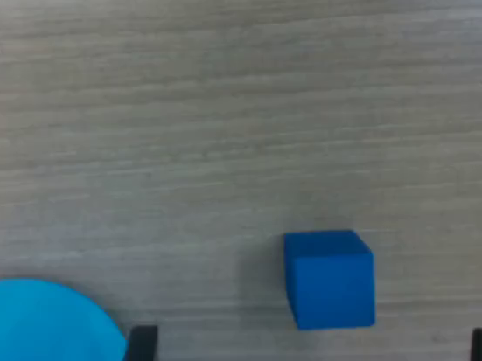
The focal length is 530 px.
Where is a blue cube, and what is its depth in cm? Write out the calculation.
Pixel: (329, 264)
Edge pixels: (327, 231), (331, 327)
Size in pixels = sqrt((331 - 327)^2 + (327 - 231)^2) = 96 px
Physical size ≈ 3.4 cm
Depth = focal length * physical size / size in pixels = 530 * 3.4 / 96 = 18.8 cm
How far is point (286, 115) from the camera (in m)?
0.188
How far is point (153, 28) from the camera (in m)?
0.183
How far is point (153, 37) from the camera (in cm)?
18.3
